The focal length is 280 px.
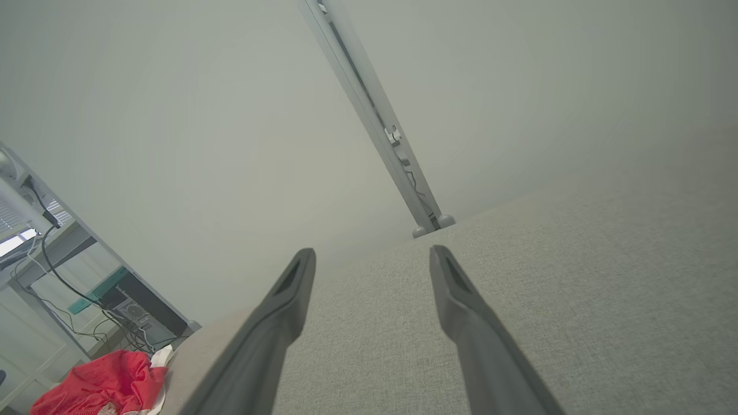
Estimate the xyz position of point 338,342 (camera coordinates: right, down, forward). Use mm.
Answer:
(-36, 133, 331)

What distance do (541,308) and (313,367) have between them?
24.0cm

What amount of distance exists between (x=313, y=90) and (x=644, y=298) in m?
0.646

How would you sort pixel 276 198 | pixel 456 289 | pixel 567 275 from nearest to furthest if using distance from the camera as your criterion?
pixel 456 289 < pixel 567 275 < pixel 276 198

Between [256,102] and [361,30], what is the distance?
0.932 ft

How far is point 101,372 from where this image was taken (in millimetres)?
443

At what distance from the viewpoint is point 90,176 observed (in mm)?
809

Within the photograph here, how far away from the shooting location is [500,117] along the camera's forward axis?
604mm

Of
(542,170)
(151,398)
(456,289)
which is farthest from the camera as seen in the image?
(542,170)

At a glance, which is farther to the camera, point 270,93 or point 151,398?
point 270,93

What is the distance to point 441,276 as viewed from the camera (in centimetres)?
9.2

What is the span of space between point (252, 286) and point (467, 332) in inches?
38.03

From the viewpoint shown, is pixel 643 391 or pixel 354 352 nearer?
pixel 643 391

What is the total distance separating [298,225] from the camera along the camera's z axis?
799mm

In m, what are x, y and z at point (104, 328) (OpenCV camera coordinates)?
(-1.897, 0.714, 1.964)

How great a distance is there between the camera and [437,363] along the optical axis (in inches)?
9.66

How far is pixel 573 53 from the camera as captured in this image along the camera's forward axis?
20.75 inches

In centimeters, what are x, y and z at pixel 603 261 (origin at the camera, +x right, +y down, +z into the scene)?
(20.9, 2.9, 24.6)

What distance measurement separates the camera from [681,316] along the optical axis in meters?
0.181

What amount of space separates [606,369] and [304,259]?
214 millimetres

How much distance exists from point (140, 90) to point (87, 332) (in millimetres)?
2095

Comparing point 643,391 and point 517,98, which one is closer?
point 643,391

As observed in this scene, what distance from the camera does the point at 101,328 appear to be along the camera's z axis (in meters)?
1.958
